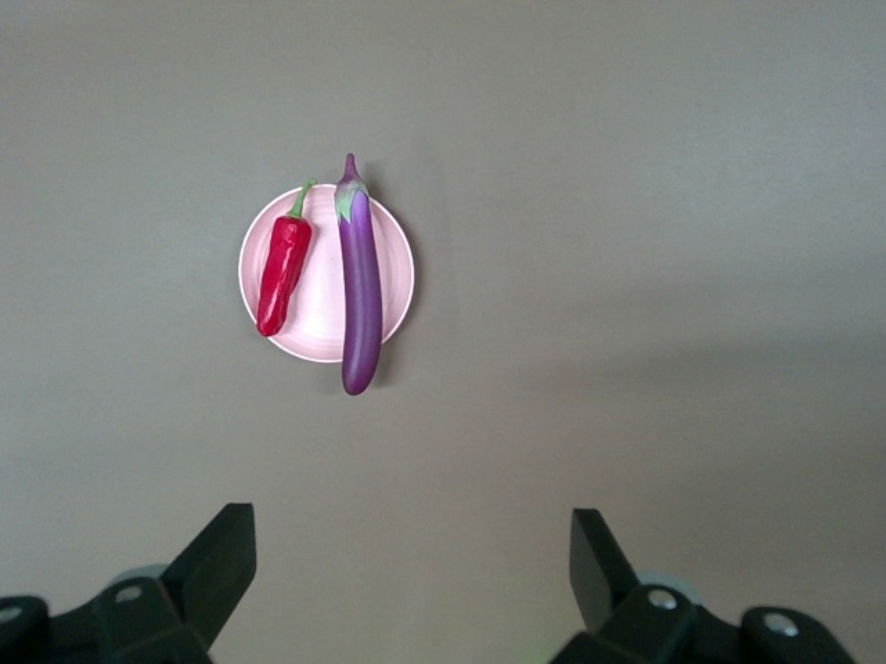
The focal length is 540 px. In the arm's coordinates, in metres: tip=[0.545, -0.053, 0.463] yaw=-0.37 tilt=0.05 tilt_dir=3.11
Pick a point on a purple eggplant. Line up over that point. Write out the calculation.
Purple eggplant: at (362, 284)
Where the gripper would land: (457, 349)
Gap right in the image ≈ -0.094 m
Gap up in the image ≈ 0.077 m
Image right, in the arm's axes = (cos(yaw), sin(yaw)) = (cos(-0.37), sin(-0.37)) = (0.932, -0.362)
Image up, in the arm's axes = (-sin(yaw), cos(yaw)) = (0.362, 0.932)
Move = gap right * image right + gap up * image up = -0.094 * (0.932, -0.362) + 0.077 * (0.362, 0.932) = (-0.060, 0.106) m
Target = tip + move = (0.545, -0.053) + (-0.060, 0.106) = (0.485, 0.053) m
Distance to move = sqrt((-0.060)^2 + 0.106^2) = 0.122 m
Lined up to begin with (within 0.02 m)? 0.122 >= 0.02, so no
